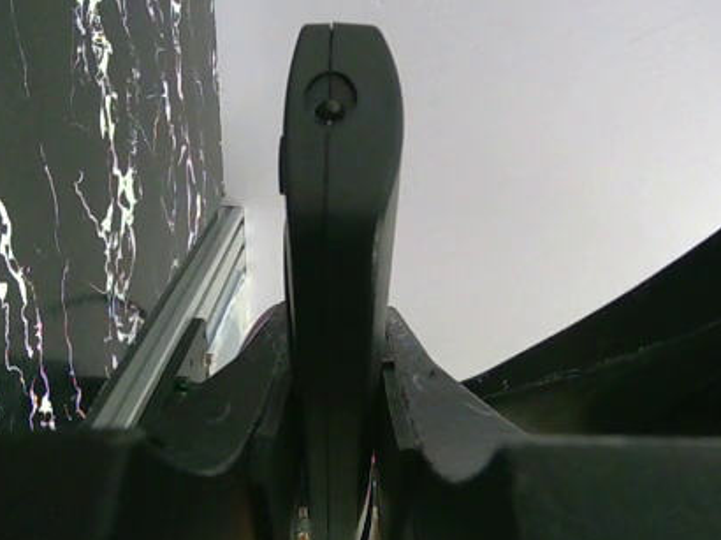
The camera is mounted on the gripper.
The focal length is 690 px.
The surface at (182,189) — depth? 52.0 centimeters
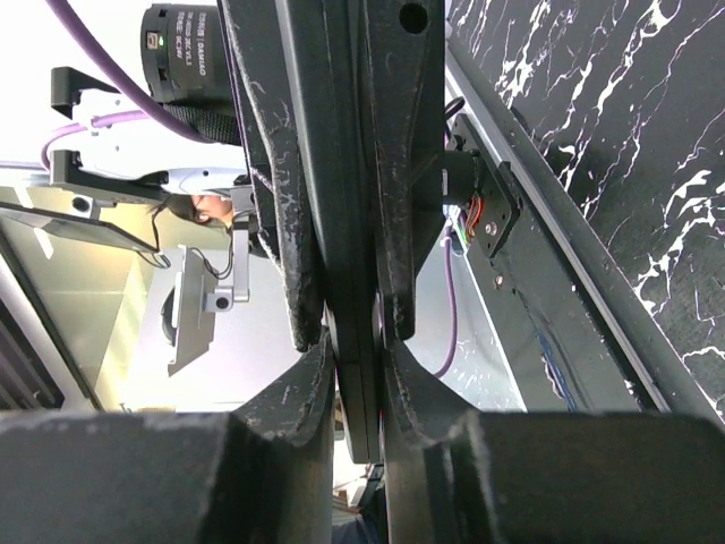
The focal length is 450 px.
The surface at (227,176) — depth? 41.5 centimeters
